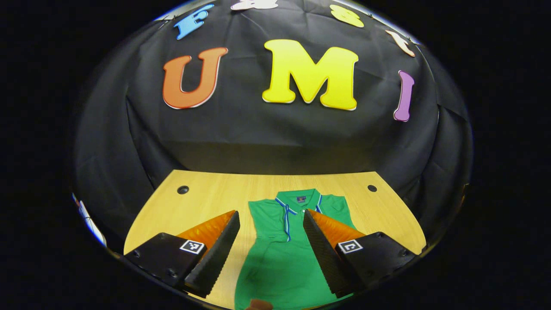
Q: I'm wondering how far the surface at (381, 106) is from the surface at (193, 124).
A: 73.6 centimetres.
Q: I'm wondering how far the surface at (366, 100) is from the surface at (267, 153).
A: 44.9 centimetres.
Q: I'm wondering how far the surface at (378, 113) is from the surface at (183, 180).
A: 86.6 centimetres.
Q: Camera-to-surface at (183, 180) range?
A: 49.3 centimetres.
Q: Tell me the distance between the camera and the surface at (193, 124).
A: 44.0 centimetres.
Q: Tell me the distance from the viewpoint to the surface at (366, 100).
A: 39.0 centimetres.
